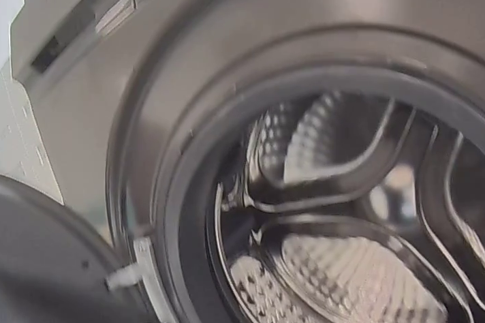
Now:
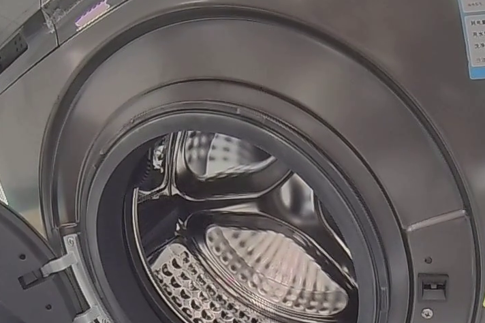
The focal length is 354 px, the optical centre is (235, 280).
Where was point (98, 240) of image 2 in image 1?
[179, 244]
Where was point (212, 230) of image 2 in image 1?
[289, 242]
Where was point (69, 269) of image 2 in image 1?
[139, 282]
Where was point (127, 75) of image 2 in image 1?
[227, 31]
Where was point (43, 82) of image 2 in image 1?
[113, 53]
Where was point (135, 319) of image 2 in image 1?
out of view
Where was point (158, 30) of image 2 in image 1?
out of view
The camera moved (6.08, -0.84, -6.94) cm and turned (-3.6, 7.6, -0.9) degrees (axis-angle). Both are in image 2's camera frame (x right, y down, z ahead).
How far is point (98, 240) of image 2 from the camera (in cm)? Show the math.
Same point in image 1: (179, 244)
Lens distortion: too large to triangulate
Estimated depth ≈ 37.8 cm
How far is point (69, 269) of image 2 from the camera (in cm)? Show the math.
Same point in image 1: (139, 282)
Lens distortion: too large to triangulate
Estimated depth ≈ 41.5 cm
